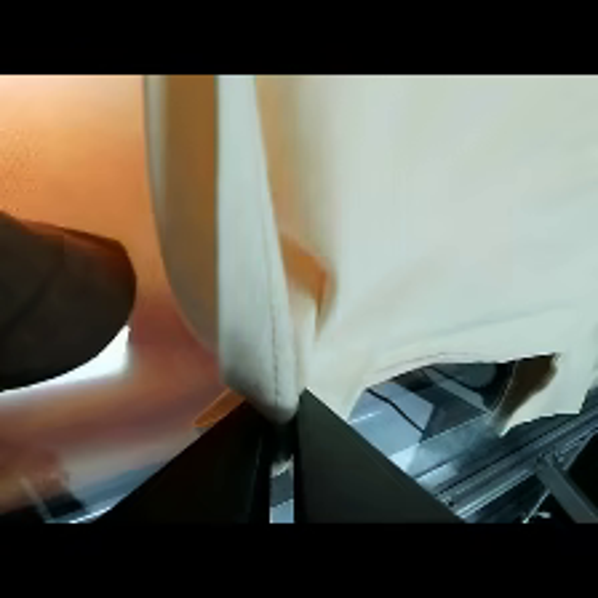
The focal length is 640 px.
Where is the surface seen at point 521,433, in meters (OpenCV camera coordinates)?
(0.208, 0.107, 0.548)

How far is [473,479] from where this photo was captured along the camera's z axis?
20.48 inches

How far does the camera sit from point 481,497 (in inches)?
20.95

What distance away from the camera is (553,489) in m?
0.565

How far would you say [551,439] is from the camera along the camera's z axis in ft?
2.033

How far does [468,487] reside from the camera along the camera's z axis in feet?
1.698

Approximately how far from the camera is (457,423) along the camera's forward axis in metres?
0.413

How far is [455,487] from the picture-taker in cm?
50.1

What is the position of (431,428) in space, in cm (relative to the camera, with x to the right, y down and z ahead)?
(9.2, 7.2, 38.5)

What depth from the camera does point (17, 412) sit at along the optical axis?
0.169 m

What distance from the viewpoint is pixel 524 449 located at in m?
0.577
